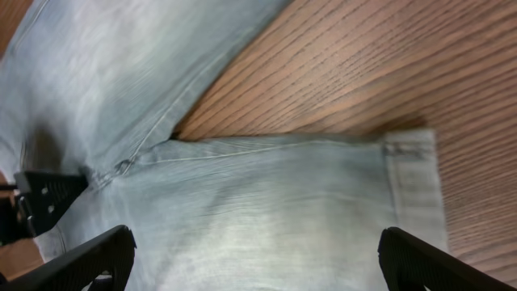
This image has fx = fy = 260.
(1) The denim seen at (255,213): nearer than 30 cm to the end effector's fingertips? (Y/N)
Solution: Y
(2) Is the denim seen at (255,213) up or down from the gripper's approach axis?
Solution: down
